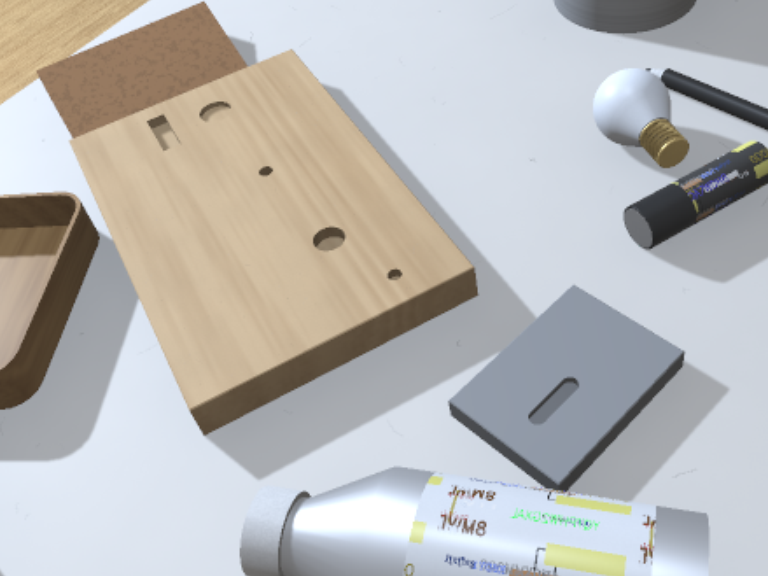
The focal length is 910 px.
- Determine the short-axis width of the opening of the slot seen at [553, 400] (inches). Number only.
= 0.3
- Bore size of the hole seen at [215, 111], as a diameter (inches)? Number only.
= 0.7
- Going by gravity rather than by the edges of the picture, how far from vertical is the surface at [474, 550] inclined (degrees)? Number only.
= 78
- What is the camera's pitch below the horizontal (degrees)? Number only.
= 48
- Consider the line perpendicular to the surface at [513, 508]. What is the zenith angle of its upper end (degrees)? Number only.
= 21
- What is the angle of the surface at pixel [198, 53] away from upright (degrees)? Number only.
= 72
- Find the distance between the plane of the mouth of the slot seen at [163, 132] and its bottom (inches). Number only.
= 0.2
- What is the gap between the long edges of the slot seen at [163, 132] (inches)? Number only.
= 0.4
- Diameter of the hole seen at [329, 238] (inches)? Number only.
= 0.6
